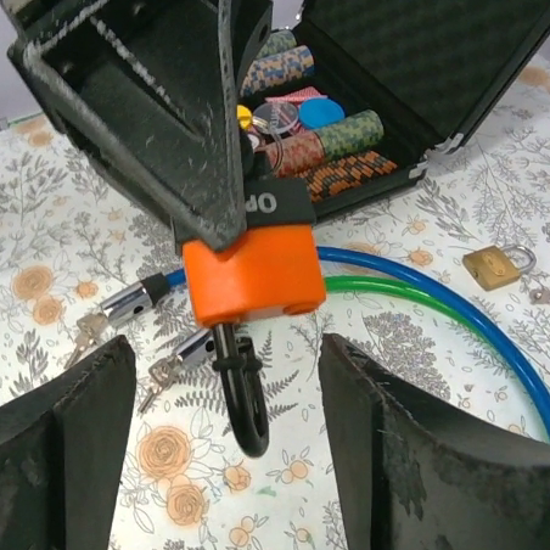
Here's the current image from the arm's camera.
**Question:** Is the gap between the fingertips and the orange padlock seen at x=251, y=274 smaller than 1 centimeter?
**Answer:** no

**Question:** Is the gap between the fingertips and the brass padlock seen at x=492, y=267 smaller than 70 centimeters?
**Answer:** yes

